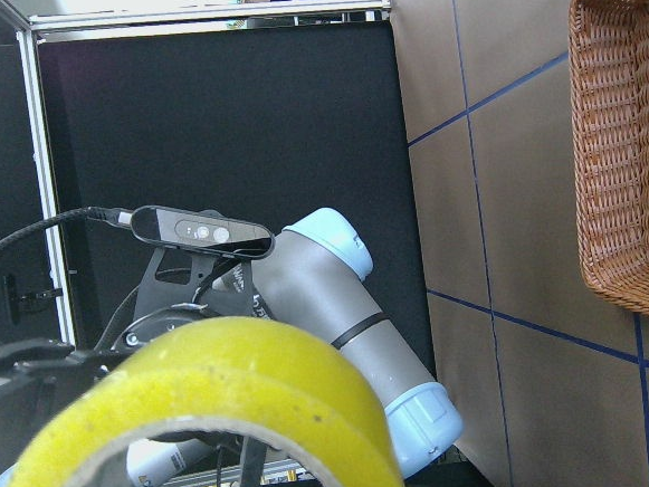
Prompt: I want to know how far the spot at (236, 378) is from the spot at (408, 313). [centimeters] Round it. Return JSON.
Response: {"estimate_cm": 135}

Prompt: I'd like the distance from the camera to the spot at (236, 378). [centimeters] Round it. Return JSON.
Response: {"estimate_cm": 10}

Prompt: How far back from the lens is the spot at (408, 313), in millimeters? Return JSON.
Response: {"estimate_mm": 1416}

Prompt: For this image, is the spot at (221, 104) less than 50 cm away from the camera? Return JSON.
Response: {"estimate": false}

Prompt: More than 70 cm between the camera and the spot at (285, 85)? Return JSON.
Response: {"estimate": true}

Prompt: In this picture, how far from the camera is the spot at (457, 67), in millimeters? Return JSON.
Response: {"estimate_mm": 1013}

